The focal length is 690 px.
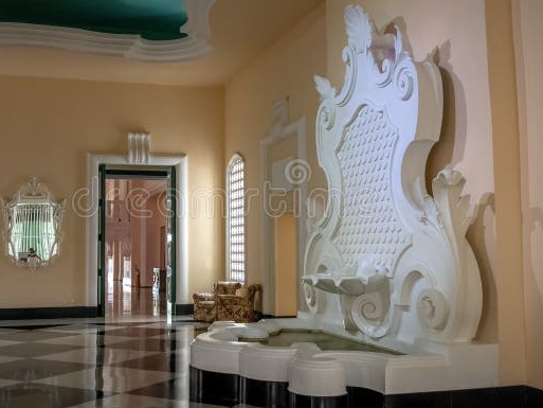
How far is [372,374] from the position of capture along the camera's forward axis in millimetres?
4330

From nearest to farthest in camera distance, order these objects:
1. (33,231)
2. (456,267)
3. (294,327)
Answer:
(456,267), (294,327), (33,231)

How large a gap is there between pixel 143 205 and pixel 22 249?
29.4 ft

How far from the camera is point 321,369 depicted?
13.5 ft

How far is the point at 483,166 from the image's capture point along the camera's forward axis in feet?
15.2

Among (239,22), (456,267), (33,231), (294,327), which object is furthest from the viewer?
(33,231)

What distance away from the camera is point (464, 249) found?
4493mm

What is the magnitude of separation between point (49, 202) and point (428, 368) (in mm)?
7685

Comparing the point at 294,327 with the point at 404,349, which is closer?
the point at 404,349

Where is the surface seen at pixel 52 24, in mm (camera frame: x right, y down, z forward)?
(-3153, -2575, 9707)

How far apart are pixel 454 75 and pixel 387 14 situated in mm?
1246

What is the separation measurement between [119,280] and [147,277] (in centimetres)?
305

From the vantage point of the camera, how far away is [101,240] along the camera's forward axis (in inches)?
429

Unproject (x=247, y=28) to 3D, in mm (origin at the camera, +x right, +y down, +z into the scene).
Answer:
(-310, -2226, 8682)

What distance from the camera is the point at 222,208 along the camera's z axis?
11329mm

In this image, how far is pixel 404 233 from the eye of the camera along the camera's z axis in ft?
16.6

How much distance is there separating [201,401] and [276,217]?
15.1 feet

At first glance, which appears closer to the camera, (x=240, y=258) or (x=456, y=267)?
(x=456, y=267)

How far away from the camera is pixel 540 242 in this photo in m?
4.40

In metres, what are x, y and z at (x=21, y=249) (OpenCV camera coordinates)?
(-3.82, 0.70, 10.36)

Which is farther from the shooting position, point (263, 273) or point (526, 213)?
point (263, 273)

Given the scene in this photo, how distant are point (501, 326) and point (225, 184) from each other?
7.29 m

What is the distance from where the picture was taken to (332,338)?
5678mm
